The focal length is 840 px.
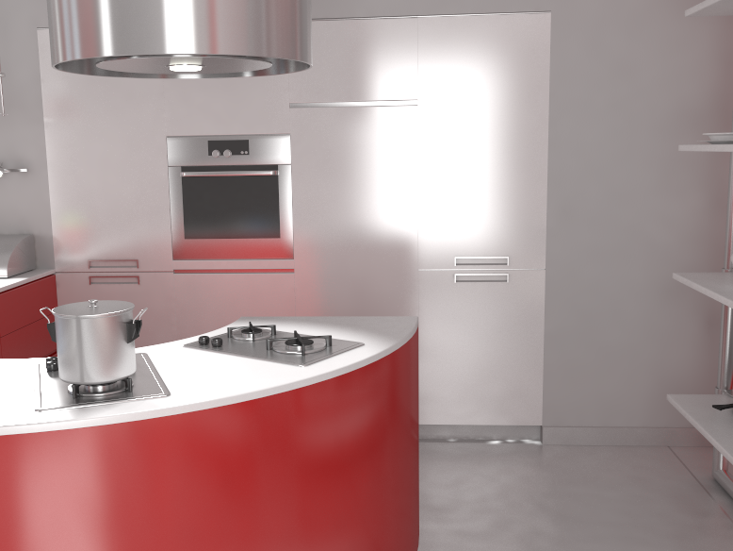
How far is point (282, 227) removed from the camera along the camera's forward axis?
4020 millimetres

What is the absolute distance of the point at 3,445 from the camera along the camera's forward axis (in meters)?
1.74

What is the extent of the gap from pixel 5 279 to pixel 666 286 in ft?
10.1

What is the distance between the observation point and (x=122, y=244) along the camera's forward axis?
408cm

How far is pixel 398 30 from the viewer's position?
12.6 feet

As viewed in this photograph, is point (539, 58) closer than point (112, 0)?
No

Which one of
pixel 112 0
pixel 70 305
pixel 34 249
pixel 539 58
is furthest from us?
pixel 34 249

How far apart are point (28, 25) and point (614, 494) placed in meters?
3.40

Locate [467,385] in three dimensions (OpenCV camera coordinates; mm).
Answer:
(494, 536, 4088)

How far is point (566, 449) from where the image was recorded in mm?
4027

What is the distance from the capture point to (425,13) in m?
3.84

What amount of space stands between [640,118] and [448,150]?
87cm

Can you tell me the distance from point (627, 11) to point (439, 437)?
7.15ft

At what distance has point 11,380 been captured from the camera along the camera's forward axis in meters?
2.08

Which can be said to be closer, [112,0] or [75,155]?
[112,0]

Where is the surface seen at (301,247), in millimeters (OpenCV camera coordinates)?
(-312, -134, 4029)

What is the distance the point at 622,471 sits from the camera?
3.75 m

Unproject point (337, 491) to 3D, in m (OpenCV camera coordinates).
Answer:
(-0.08, 0.57, 2.21)

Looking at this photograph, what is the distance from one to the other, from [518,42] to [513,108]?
0.29m

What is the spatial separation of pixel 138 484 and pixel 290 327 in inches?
36.1

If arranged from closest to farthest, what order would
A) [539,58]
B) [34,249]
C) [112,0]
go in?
1. [112,0]
2. [539,58]
3. [34,249]

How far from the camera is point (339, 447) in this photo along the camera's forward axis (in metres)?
2.20

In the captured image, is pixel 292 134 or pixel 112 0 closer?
pixel 112 0
